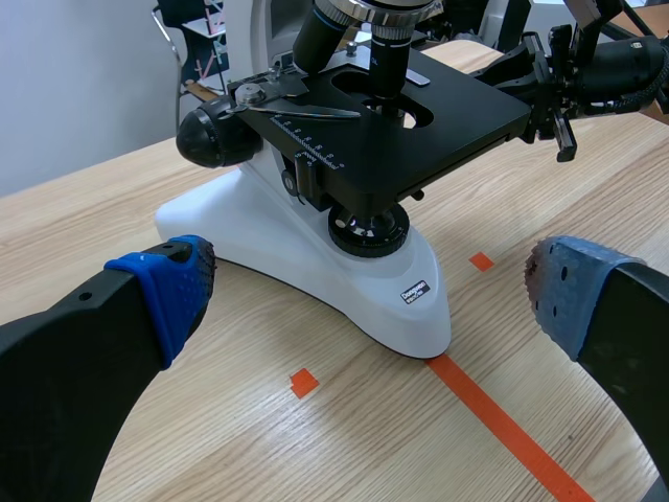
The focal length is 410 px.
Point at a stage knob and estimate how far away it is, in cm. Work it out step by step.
Location: (214, 138)
Endpoints: (193, 110), (234, 163)
Size in pixels = sqrt((234 - 193)**2 + (163 - 110)**2) = 67 px
Real size ~ 4.6 cm
Depth = focal length * real size / size in pixels = 410 * 4.6 / 67 = 28.1 cm
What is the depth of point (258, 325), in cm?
35.7
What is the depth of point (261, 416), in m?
0.306
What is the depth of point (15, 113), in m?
0.948
